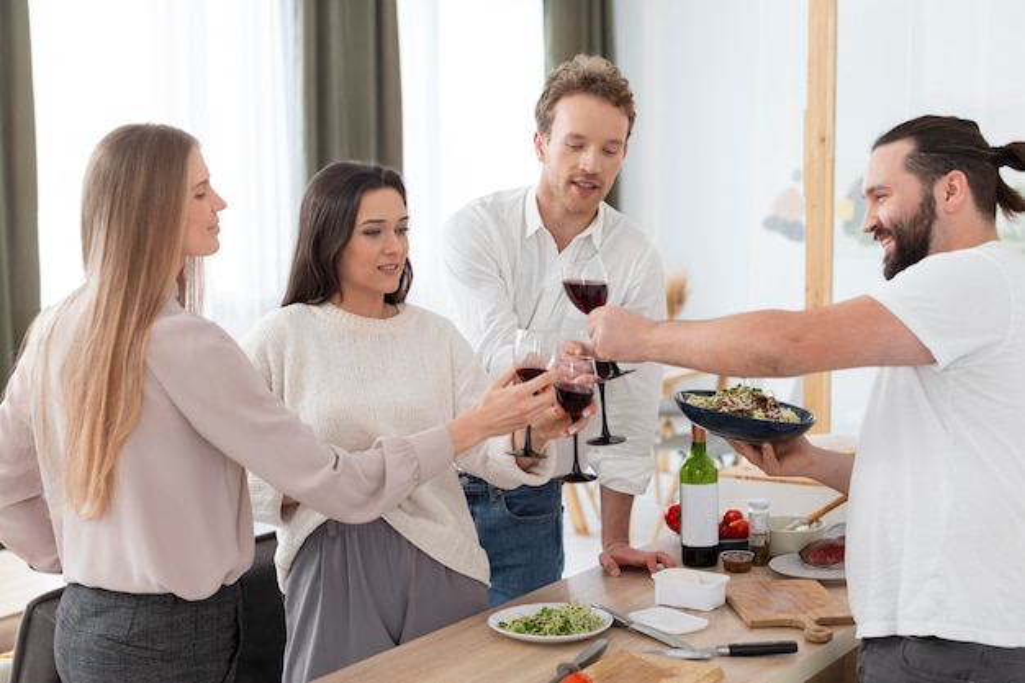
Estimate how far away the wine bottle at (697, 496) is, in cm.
238.3
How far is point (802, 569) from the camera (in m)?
2.344
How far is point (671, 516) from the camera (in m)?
2.643
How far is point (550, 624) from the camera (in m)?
2.004
